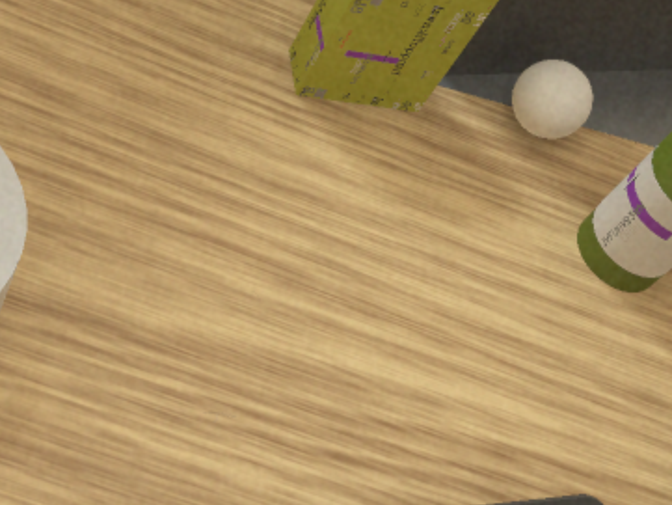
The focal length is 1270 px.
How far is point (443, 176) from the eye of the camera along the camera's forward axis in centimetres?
61.7

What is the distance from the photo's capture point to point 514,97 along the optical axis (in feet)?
2.106

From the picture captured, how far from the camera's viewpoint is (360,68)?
595 millimetres

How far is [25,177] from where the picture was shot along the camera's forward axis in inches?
20.58

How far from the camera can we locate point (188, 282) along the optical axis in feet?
1.731
